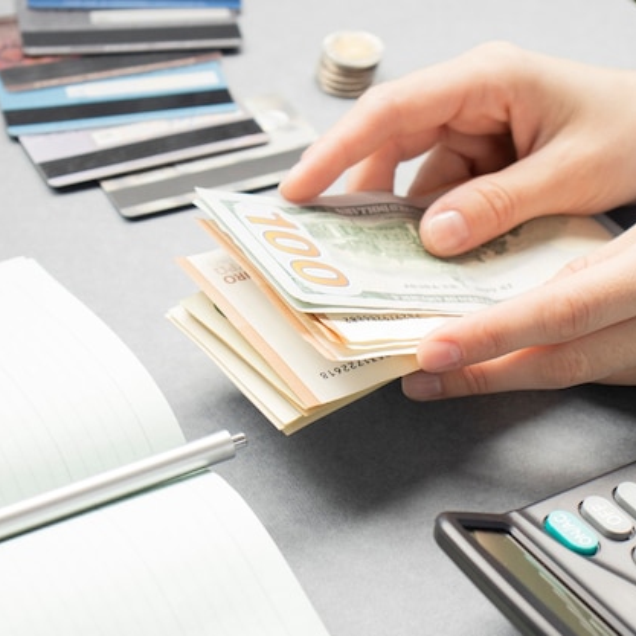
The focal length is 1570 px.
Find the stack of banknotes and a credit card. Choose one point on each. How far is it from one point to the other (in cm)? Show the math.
Stack of banknotes: at (345, 293), depth ≈ 48.2 cm
Credit card: at (139, 147), depth ≈ 58.3 cm
Offset in the image plane ≈ 9.6 cm
Depth offset = 58.3 - 48.2 = 10.1 cm
Distance = √(offset in the image plane² + depth offset²) = √(9.6² + 10.1²) = 13.9 cm
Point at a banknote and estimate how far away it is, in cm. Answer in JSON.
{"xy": [388, 253], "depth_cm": 52.0}
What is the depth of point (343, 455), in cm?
47.8
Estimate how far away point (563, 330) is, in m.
0.478
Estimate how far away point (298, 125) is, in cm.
60.7
